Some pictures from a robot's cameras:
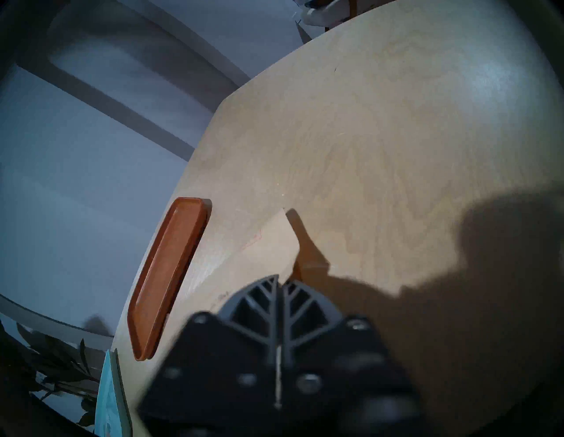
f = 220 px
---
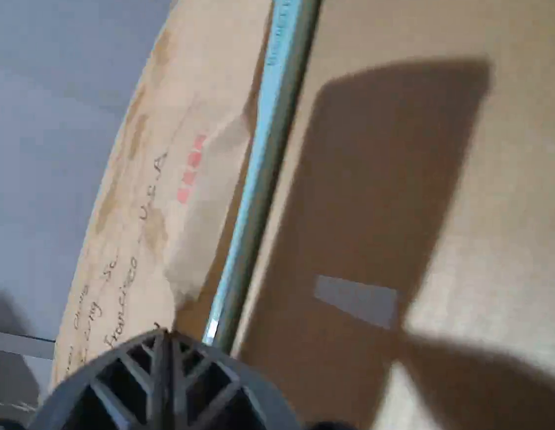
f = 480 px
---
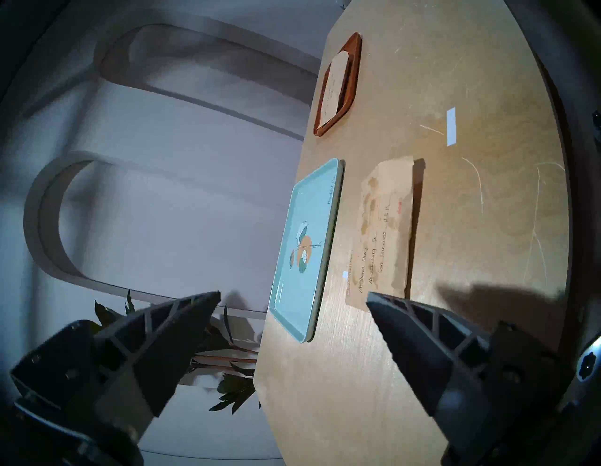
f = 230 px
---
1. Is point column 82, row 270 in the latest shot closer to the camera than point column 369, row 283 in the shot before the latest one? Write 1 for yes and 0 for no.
0
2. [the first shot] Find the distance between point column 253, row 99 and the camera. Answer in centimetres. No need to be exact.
About 36 cm.
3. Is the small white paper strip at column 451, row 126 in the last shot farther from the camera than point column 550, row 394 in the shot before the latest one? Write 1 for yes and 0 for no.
1
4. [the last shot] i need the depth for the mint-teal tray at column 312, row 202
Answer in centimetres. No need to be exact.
About 51 cm.
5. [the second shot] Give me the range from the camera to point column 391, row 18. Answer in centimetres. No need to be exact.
About 23 cm.
